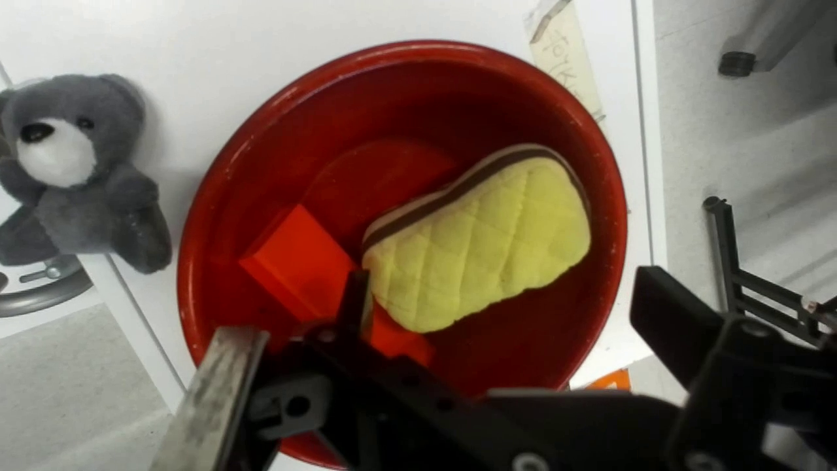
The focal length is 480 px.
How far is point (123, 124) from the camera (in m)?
0.15
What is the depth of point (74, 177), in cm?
14.0
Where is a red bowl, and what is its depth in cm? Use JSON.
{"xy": [392, 163], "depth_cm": 20.5}
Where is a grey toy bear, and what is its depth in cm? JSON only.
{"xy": [84, 170], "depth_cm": 14.1}
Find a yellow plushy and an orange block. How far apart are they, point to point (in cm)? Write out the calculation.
Yellow plushy: at (480, 243), depth ≈ 16.5 cm
Orange block: at (304, 261), depth ≈ 17.6 cm
Gap across the image ≈ 6.4 cm
Depth gap = 17.6 - 16.5 = 1.1 cm
Total distance = √(gap across the image² + depth gap²) = √(6.4² + 1.1²) = 6.5 cm
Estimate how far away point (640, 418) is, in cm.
9.0
